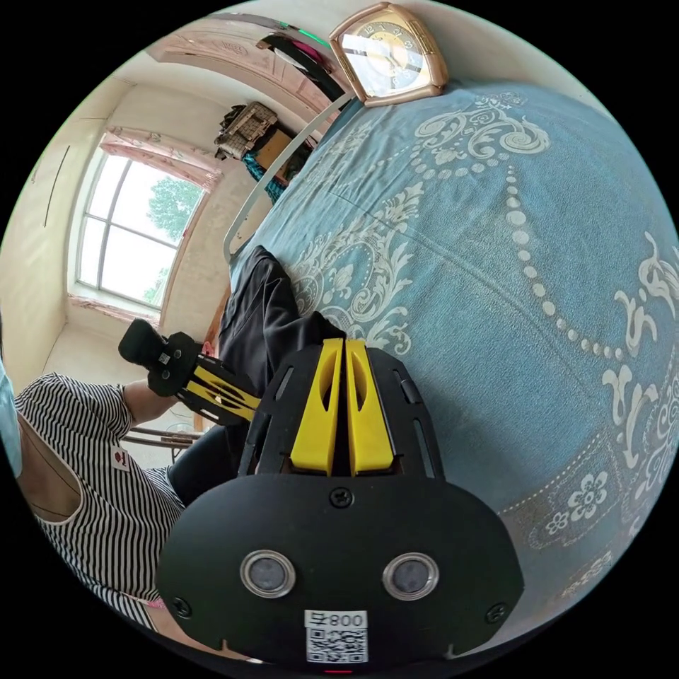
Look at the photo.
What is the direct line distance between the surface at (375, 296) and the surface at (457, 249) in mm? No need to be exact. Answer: 84
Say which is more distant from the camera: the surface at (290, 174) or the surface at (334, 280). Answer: surface at (290, 174)
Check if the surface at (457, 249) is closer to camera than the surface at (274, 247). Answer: Yes
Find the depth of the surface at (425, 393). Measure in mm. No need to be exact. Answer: 130
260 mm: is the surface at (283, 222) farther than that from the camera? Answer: Yes
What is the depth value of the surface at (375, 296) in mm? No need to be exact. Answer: 182
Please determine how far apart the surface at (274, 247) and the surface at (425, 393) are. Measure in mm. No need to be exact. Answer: 428
